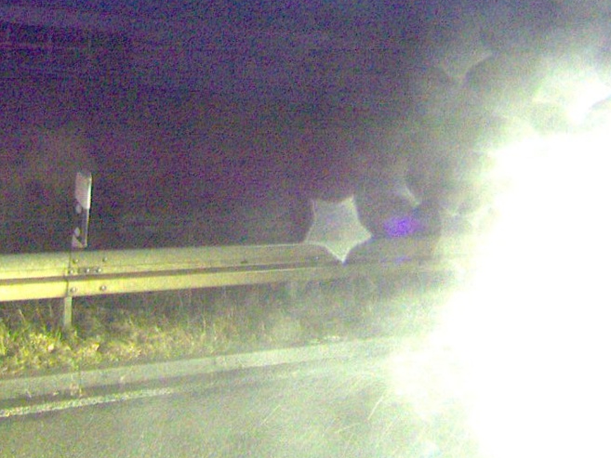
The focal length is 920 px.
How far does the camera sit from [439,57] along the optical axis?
106 feet

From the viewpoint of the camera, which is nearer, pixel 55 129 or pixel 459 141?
pixel 55 129

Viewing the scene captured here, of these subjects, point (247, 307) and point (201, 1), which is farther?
point (201, 1)

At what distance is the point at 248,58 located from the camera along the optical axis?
28.1 metres

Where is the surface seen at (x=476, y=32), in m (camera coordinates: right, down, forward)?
(5.97, -6.68, 33.09)

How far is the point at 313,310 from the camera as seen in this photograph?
7398 millimetres

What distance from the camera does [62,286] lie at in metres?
6.14

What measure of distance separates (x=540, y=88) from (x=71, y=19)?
12913 millimetres

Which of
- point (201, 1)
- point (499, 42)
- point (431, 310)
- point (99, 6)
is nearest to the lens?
point (431, 310)

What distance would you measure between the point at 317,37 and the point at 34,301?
2385cm

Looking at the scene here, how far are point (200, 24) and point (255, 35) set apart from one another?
1.98 meters

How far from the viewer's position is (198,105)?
19.0 m

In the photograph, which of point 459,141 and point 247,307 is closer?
point 247,307

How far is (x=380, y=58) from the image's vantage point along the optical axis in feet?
102

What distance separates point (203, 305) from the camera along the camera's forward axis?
7.12 meters

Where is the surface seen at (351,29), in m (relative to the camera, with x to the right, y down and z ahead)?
(1.51, -6.28, 30.04)

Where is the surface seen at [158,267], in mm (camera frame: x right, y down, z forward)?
(-1058, 264, 6531)

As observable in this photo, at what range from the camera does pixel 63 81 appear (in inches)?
677

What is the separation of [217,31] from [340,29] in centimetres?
469

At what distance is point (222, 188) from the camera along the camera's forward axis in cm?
2799

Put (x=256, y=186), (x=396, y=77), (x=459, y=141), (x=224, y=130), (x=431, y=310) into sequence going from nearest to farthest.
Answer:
(x=431, y=310)
(x=224, y=130)
(x=459, y=141)
(x=256, y=186)
(x=396, y=77)

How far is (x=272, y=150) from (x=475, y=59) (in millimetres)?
13504

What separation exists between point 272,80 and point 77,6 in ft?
22.0
